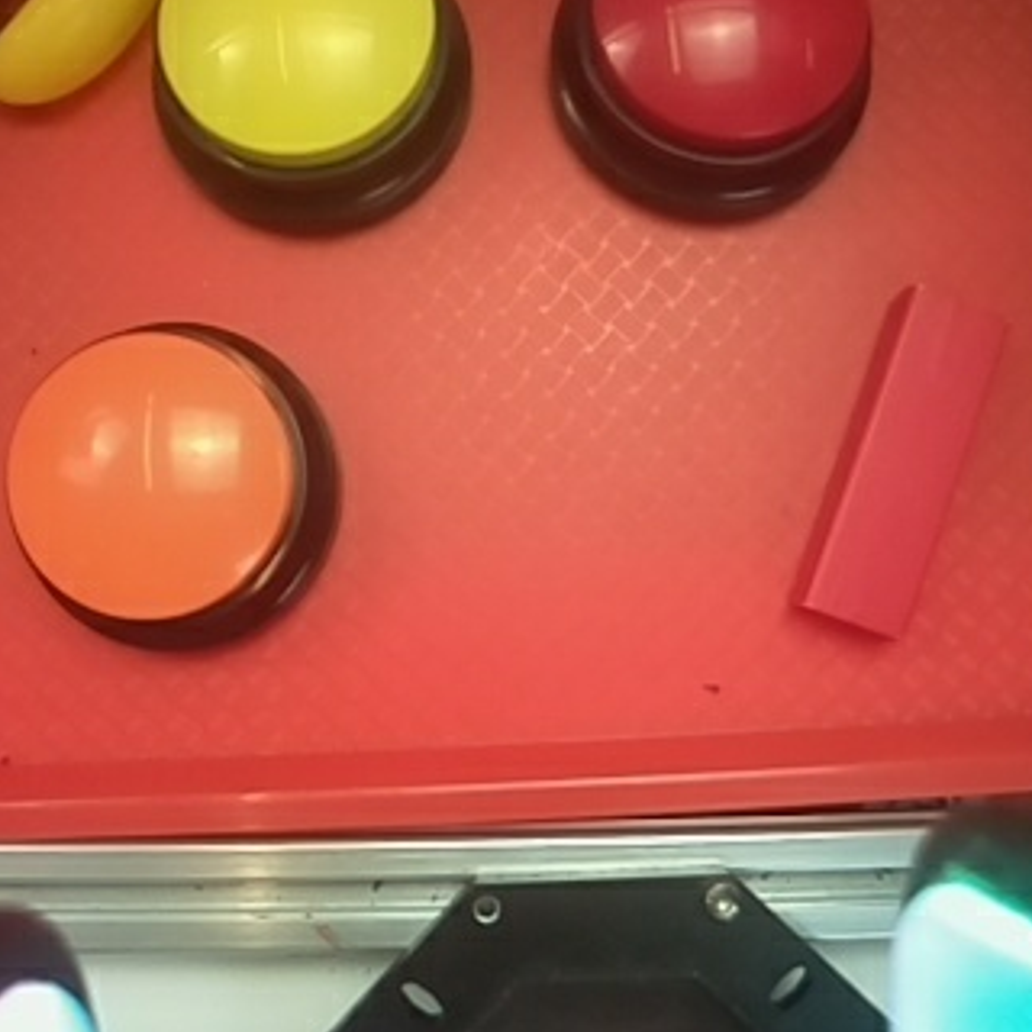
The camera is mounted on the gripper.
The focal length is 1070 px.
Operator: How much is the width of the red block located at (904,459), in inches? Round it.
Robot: Probably around 1 in.
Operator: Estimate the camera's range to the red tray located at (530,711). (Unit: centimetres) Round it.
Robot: That's 30 cm.
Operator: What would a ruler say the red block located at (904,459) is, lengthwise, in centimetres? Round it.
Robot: About 9 cm.
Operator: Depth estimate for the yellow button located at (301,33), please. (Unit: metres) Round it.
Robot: 0.27 m, roughly.
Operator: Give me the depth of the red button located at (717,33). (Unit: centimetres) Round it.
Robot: That's 26 cm.
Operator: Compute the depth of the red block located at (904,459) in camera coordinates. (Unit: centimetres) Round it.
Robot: Looks like 29 cm.
